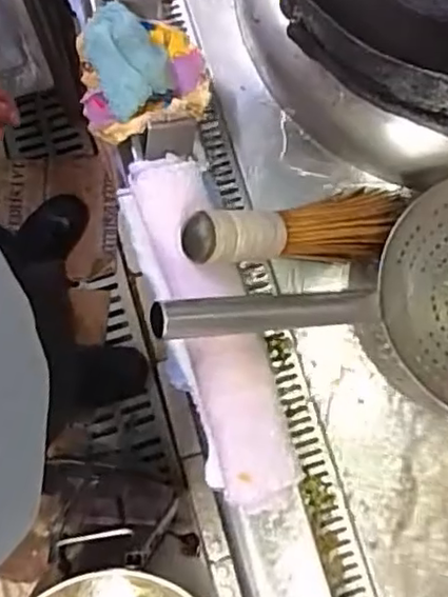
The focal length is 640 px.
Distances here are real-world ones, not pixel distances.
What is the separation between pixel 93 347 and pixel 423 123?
3.197 ft

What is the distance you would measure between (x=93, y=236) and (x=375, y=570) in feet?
3.161

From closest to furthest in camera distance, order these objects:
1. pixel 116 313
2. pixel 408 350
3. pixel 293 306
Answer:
pixel 293 306, pixel 408 350, pixel 116 313

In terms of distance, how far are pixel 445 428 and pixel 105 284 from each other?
35.47 inches

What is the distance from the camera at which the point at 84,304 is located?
4.801 ft

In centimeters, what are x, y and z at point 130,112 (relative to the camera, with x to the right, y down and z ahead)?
(-9.7, -19.3, 63.8)

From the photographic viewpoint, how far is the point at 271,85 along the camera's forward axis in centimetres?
74.9

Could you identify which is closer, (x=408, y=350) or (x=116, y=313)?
(x=408, y=350)

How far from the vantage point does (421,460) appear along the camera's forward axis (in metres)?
0.735

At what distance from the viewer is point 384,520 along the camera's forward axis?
2.397 feet

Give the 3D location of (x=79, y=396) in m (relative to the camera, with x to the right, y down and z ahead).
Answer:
(-0.319, 0.205, 1.447)

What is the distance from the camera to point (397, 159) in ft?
2.376

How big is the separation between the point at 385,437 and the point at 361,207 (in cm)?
24.7

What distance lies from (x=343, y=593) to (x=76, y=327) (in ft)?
2.929

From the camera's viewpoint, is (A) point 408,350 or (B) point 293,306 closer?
(B) point 293,306

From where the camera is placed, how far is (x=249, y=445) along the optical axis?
2.023 ft

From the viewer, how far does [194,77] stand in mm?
689

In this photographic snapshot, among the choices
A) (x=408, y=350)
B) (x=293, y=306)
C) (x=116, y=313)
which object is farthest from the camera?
(x=116, y=313)

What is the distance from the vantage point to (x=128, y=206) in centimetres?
65.7

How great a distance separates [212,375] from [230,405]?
0.032m

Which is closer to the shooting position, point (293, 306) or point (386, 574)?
point (293, 306)

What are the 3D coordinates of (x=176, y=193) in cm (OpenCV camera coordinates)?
(-4.8, -10.7, 63.5)

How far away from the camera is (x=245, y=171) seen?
0.765 meters
